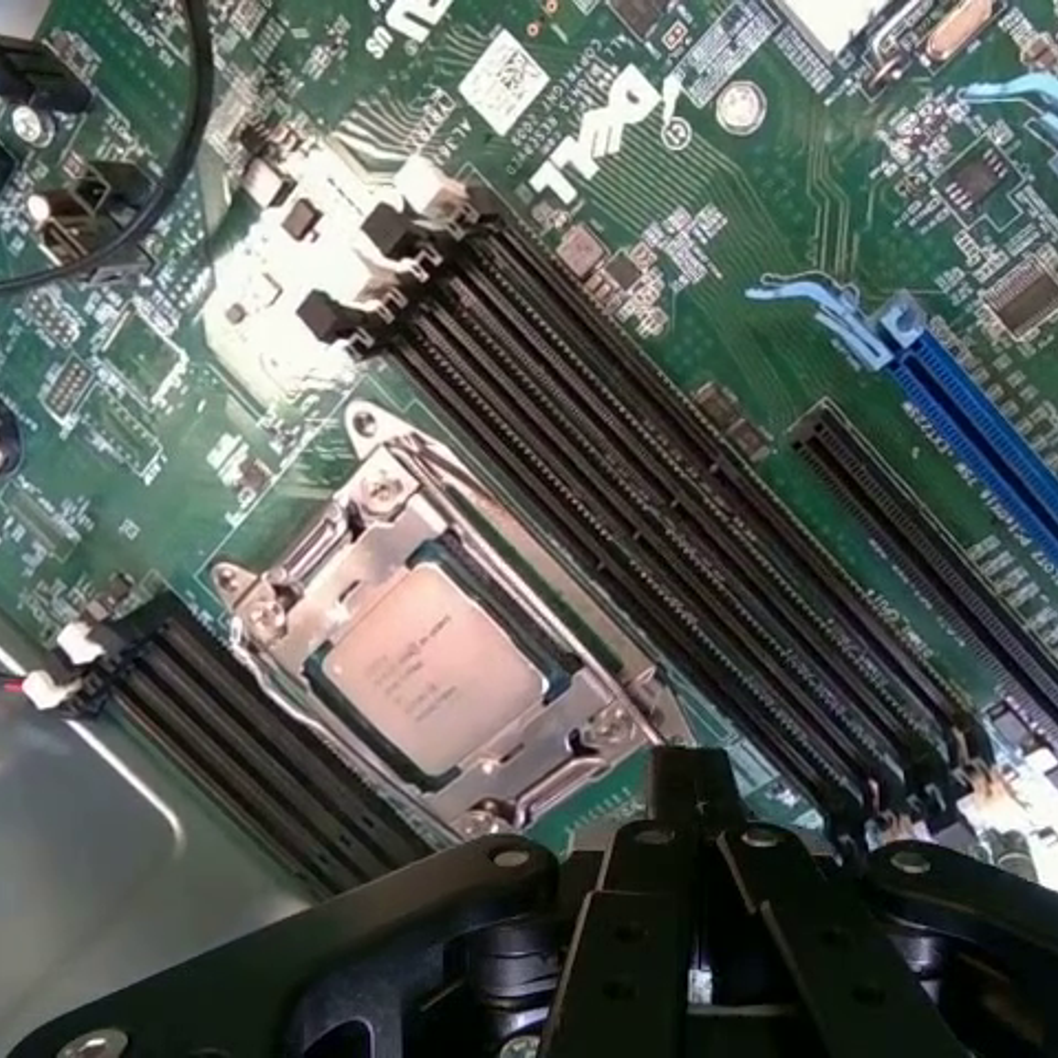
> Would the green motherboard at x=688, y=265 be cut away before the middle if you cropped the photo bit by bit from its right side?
Yes
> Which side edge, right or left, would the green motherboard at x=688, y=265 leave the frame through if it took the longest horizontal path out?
Left
